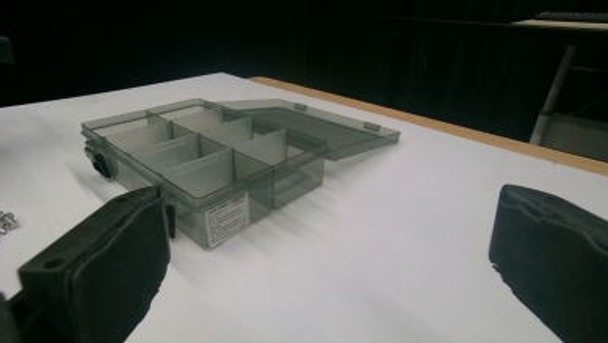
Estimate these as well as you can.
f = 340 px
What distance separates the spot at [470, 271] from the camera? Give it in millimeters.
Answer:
216 mm.
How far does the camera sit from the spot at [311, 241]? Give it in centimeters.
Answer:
23.6 cm.
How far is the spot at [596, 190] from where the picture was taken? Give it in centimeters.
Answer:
31.7 cm.
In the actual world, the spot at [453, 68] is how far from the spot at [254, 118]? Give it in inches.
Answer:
54.1 in.
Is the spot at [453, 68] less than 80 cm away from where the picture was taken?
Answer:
No.
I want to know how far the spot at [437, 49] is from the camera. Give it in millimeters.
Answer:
1450 mm.
